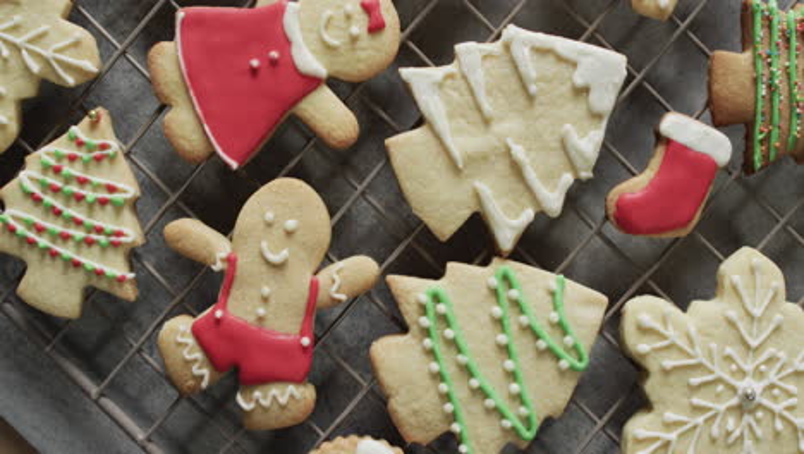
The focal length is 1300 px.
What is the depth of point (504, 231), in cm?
49.6
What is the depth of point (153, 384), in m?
0.528
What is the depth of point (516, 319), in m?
0.496
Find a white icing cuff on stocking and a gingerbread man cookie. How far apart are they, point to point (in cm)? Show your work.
White icing cuff on stocking: pixel (696, 136), depth ≈ 49.3 cm
Gingerbread man cookie: pixel (261, 303), depth ≈ 49.3 cm
Gap in the image plane ≈ 17.7 cm
Depth gap = 49.3 - 49.3 = 0.0 cm
Straight-line distance = √(gap in the image plane² + depth gap²) = √(17.7² + 0.0²) = 17.7 cm
